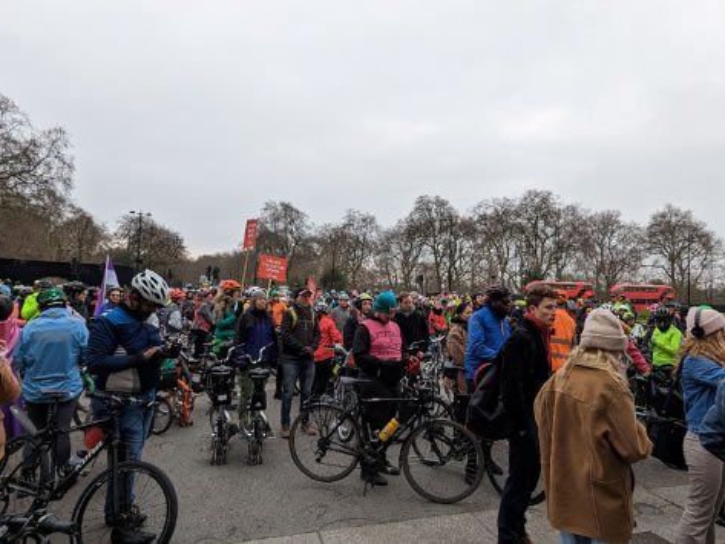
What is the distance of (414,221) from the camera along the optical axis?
50.4m

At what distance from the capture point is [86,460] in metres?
3.66

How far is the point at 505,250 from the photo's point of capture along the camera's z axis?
49.8 m

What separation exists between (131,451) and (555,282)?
4602 cm

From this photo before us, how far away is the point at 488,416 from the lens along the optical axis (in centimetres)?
324

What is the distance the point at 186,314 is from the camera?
14.4 metres

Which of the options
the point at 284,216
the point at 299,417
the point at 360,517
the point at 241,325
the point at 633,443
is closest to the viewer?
the point at 633,443

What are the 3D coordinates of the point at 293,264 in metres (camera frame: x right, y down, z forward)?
(-7.49, -0.84, 53.87)

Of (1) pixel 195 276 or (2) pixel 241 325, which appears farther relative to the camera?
(1) pixel 195 276

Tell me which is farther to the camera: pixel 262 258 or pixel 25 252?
pixel 25 252

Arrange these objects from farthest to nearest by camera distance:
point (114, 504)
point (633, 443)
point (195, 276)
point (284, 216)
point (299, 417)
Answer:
point (195, 276)
point (284, 216)
point (299, 417)
point (114, 504)
point (633, 443)

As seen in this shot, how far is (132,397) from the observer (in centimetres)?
366

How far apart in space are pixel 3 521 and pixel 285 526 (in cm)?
206

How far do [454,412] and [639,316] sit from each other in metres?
28.1

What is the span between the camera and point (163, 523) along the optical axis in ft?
11.3

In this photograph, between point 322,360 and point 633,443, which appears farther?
point 322,360

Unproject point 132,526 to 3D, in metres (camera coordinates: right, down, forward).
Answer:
(-1.58, 1.76, 3.45)

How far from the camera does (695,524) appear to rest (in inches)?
115

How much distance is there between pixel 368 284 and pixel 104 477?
5044 cm

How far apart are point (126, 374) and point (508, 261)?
49.3 meters

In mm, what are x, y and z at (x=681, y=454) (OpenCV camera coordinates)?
(2861, 1636, 4158)

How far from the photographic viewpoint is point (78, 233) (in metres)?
52.5

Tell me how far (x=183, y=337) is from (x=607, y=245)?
53.4m
